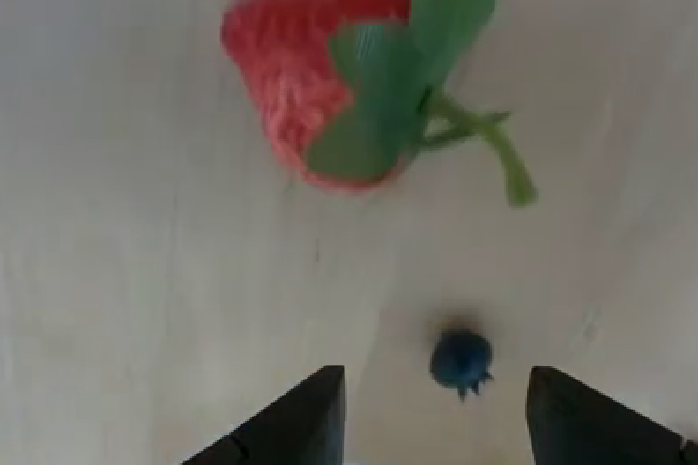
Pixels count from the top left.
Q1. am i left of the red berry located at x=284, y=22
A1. No

